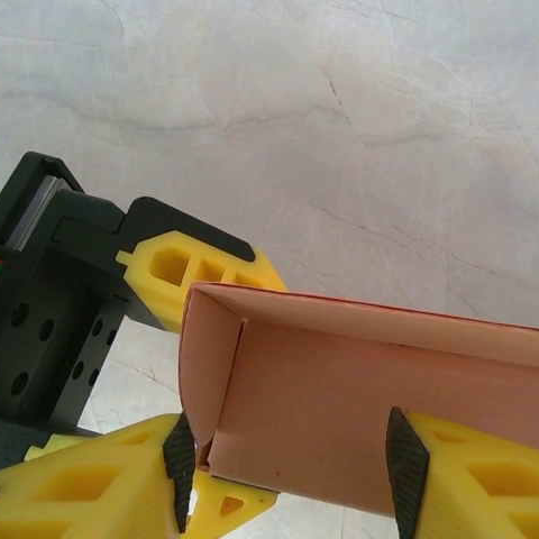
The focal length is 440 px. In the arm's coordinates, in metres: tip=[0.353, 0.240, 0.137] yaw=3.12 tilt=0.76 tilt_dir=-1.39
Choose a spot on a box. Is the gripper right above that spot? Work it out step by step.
Box: pixel (293, 378)
Spot straight below the gripper: (301, 433)
Gap right in the picture: about -0.002 m
Gap up in the picture: about 0.012 m
Picture right, in the arm's axes = (cos(yaw), sin(yaw)) = (cos(3.12), sin(3.12)) = (-1.000, 0.022)
Picture up, in the arm's axes = (-sin(yaw), cos(yaw)) = (-0.022, -1.000)
Move = gap right * picture right + gap up * picture up = -0.002 * (-1.000, 0.022) + 0.012 * (-0.022, -1.000) = (0.002, -0.012) m
Goal = tip + move = (0.353, 0.240) + (0.002, -0.012) = (0.355, 0.228) m
Length of the move = sqrt(0.002^2 + (-0.012)^2) = 0.012 m
Lined up (within 0.02 m)? 0.012 < 0.02, so yes
